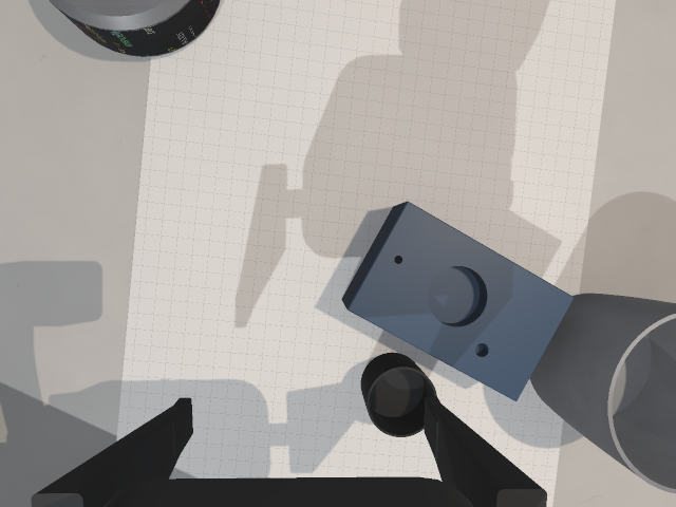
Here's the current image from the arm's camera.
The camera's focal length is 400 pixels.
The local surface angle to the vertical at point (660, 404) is 3°.
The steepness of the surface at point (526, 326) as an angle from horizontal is 0°.
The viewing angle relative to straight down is 5°.
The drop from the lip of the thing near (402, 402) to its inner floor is 0.02 metres.
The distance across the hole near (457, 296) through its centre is 0.03 metres.
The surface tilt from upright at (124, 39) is 0°.
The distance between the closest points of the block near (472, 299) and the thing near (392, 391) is 0.01 metres.
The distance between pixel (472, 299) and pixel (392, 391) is 0.07 metres.
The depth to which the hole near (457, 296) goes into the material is 0.01 metres.
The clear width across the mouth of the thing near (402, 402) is 0.03 metres.
